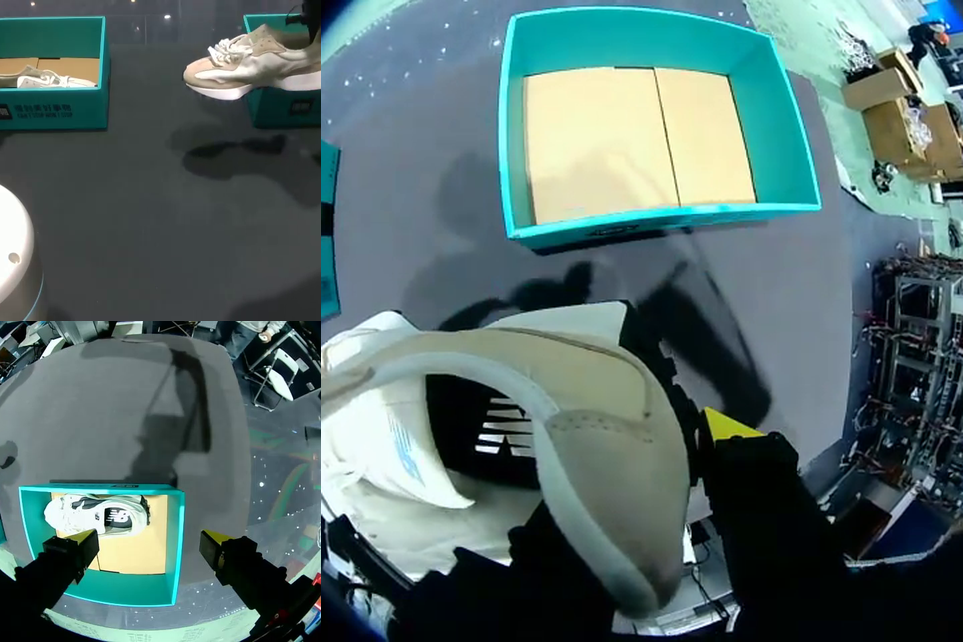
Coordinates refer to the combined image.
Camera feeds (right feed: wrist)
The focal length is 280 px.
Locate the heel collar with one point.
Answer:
(577, 430)

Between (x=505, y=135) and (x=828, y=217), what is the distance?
0.587m

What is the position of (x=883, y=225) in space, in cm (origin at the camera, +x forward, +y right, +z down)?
(157.1, 192.7, -76.4)

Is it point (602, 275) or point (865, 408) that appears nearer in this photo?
point (602, 275)

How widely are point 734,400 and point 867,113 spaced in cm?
261.2

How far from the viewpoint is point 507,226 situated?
217mm

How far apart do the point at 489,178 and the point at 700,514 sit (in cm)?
73.4

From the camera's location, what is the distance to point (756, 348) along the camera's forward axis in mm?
471

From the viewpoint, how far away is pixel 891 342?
4.904 ft

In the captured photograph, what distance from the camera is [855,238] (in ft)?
4.878

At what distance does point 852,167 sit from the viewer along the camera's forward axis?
1.387 metres

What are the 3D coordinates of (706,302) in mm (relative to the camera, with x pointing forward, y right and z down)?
(432, 100, -28)

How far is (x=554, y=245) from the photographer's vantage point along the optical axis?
1.148 feet

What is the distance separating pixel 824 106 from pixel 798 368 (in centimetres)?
200.3

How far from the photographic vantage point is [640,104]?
34.0 centimetres

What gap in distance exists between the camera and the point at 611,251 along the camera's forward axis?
0.383 m

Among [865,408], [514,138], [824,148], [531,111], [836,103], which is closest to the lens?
[514,138]

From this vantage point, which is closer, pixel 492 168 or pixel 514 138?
pixel 514 138
